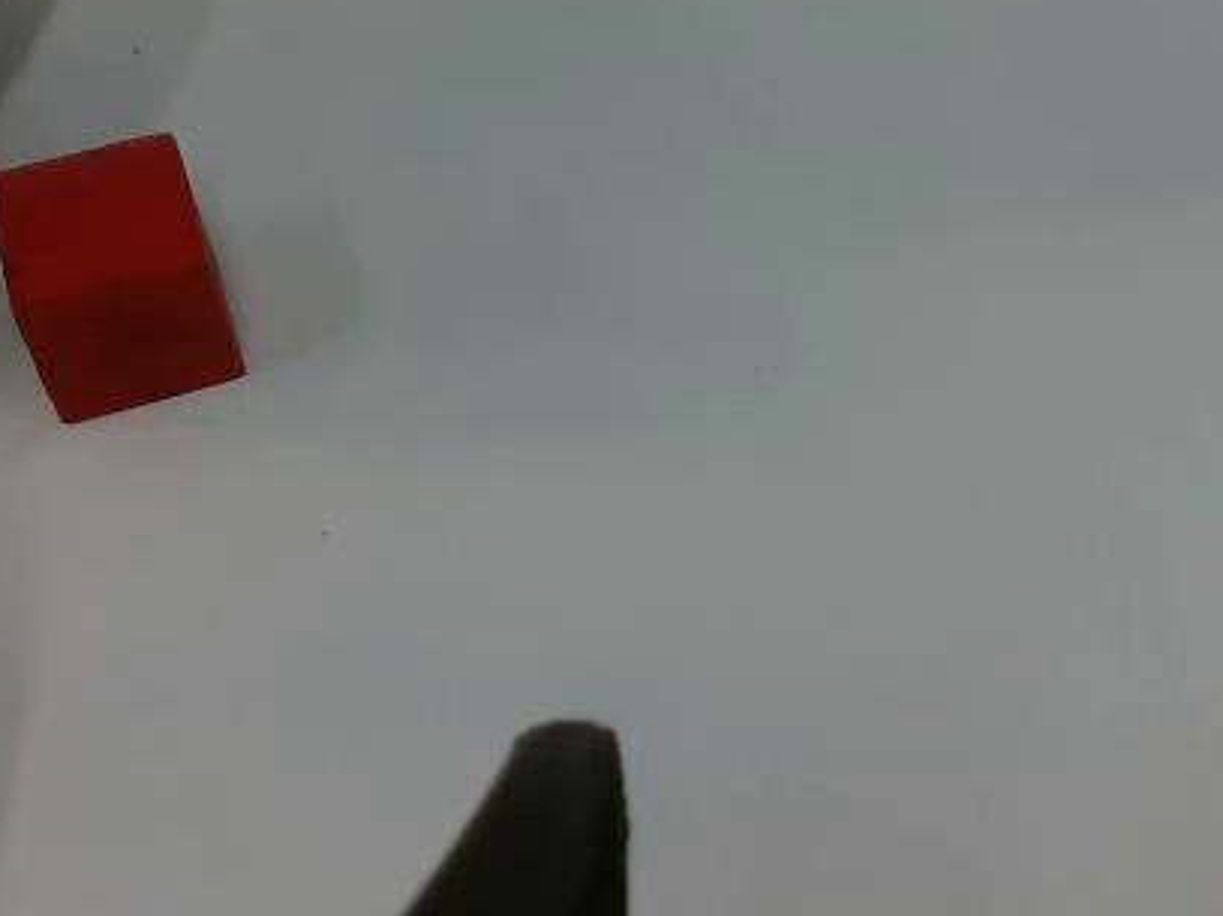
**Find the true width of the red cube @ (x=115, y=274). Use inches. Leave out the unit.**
2.0

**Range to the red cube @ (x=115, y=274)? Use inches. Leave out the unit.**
17.9

